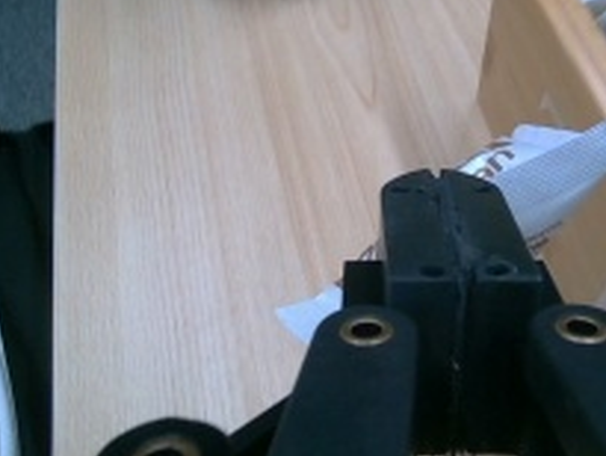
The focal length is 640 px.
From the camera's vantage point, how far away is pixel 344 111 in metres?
0.26

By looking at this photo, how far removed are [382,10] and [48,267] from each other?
0.625 feet

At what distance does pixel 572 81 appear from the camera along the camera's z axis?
16.6cm

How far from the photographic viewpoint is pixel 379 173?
0.24 m

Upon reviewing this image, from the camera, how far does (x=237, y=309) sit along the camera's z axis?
0.717 feet

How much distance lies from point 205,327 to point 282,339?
0.03 meters

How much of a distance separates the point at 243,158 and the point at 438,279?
0.18 metres

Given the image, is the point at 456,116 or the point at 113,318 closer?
the point at 113,318

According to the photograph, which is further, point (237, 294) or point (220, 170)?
point (220, 170)

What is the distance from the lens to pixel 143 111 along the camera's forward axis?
0.27 meters

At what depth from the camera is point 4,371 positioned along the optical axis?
0.881 ft

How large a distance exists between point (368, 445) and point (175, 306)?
173mm

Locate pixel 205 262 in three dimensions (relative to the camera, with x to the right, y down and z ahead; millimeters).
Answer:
(-33, 11, 229)

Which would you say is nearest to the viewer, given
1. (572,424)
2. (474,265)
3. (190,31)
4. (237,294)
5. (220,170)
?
(572,424)

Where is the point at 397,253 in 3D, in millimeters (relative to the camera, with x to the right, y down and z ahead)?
(13, 3, 84)

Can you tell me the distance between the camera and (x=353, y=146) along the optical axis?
24.8cm

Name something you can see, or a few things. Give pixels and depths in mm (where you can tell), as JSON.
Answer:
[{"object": "box", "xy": [595, 229], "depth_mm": 171}, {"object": "sachet", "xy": [548, 176]}]

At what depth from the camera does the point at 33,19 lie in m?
1.28
